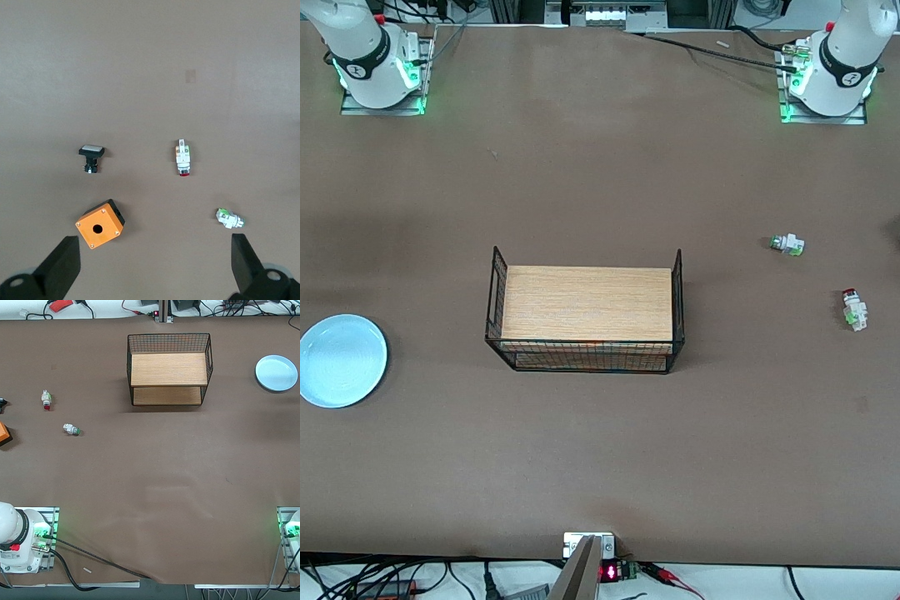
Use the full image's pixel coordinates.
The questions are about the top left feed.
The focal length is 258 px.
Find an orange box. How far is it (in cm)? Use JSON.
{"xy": [99, 224], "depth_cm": 55.9}
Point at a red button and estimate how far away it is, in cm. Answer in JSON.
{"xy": [183, 158], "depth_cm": 57.0}
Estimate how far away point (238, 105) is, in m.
0.588
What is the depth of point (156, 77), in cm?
57.9
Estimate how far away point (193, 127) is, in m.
0.595
